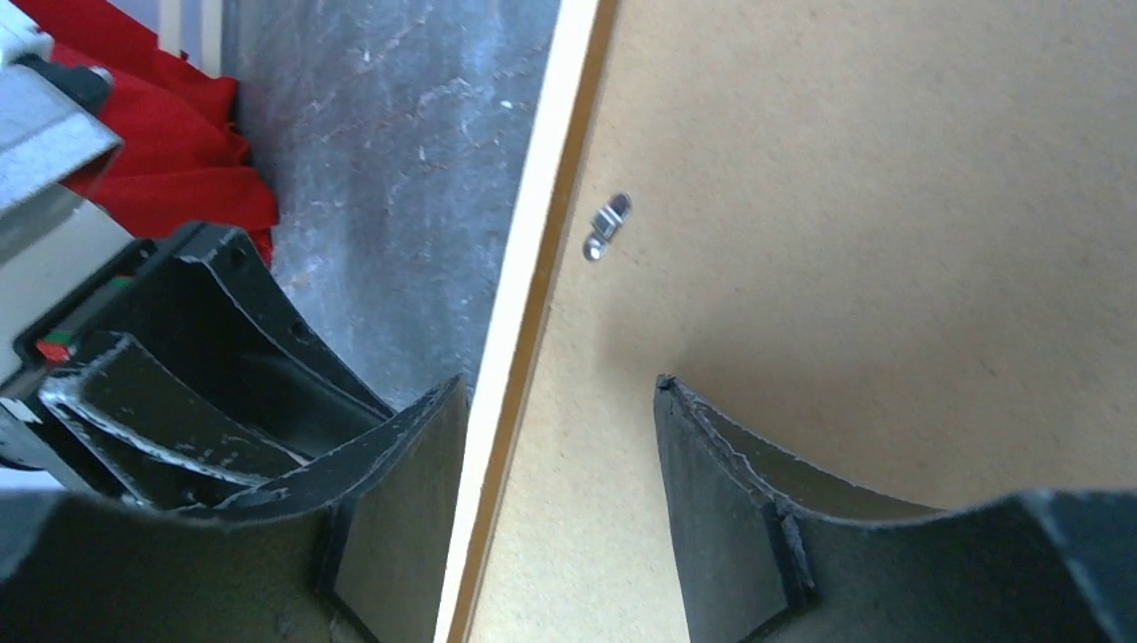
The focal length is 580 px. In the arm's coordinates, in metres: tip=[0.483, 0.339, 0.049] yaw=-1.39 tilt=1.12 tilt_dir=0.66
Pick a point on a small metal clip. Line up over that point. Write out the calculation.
Small metal clip: pixel (609, 217)
Going straight down, the gripper lands at: (621, 383)
Error right in the picture ~ -0.002 m
Error up in the picture ~ 0.049 m
Picture right, in the arm's axes = (cos(yaw), sin(yaw)) = (cos(-1.39), sin(-1.39)) = (0.180, -0.984)
Picture up, in the arm's axes = (-sin(yaw), cos(yaw)) = (0.984, 0.180)
Move = error right * picture right + error up * picture up = -0.002 * (0.180, -0.984) + 0.049 * (0.984, 0.180) = (0.048, 0.011) m
Goal = tip + move = (0.483, 0.339) + (0.048, 0.011) = (0.531, 0.350) m
Distance to move = sqrt(0.048**2 + 0.011**2) = 0.049 m
Lined up already (within 0.02 m)? 0.049 >= 0.02, so no
